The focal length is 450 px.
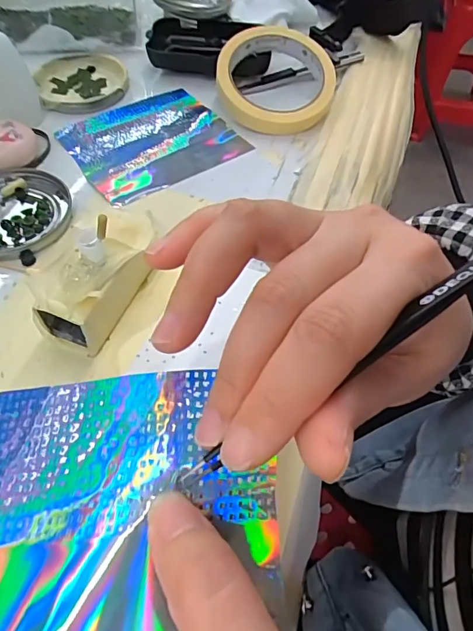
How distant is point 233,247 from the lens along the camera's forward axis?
13.4cm

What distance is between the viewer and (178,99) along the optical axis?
39.9 centimetres

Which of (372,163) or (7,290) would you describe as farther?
(372,163)

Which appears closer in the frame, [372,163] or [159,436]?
[159,436]

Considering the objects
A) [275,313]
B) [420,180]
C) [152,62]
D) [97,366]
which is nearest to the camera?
[275,313]

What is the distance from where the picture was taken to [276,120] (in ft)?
1.177

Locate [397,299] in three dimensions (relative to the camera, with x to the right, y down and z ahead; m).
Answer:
(0.043, -0.004, 0.120)

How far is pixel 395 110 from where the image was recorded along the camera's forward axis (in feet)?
1.263

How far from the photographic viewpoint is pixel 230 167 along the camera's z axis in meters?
0.343

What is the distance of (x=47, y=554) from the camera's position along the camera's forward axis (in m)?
0.129

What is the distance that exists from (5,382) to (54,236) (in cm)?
10.6

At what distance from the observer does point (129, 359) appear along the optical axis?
24.9 cm

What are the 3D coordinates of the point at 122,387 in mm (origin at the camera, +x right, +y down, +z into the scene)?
(-39, 24, 152)

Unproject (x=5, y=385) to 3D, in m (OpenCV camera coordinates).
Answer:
(-0.122, 0.037, 0.238)

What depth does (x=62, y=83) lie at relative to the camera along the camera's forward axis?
1.320 feet

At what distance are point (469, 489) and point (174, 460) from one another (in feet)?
0.480

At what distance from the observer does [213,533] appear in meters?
0.124

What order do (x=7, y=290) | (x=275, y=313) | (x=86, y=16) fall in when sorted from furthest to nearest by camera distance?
(x=86, y=16) → (x=7, y=290) → (x=275, y=313)

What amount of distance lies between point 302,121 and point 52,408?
0.998 ft

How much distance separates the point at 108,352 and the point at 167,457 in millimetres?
123

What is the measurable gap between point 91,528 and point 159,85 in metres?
0.422

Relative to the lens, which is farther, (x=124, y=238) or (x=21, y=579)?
(x=124, y=238)

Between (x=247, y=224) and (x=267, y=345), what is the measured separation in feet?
0.119
